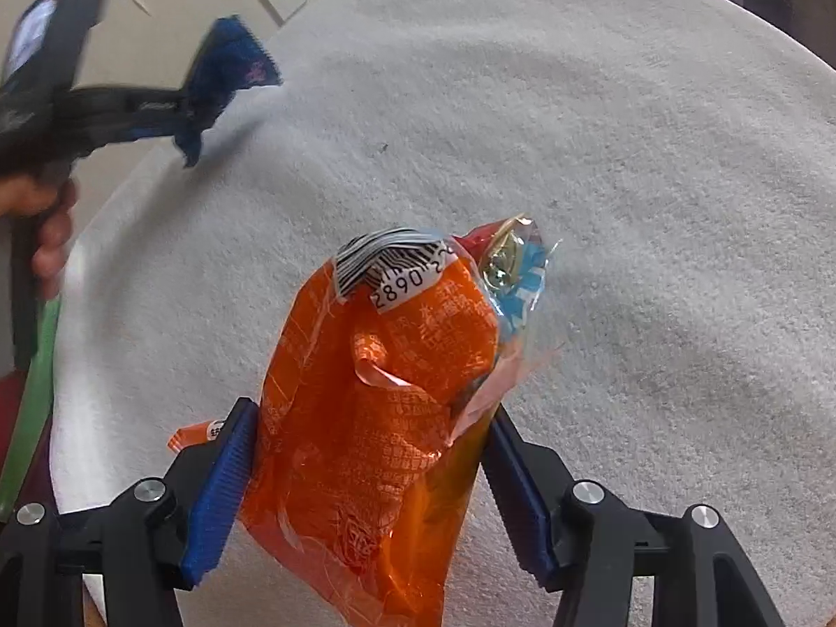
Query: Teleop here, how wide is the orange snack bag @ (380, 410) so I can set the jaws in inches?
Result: 2in
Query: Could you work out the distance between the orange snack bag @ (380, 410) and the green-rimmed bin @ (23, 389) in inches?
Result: 13in
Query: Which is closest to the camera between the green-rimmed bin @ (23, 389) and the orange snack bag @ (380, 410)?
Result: the orange snack bag
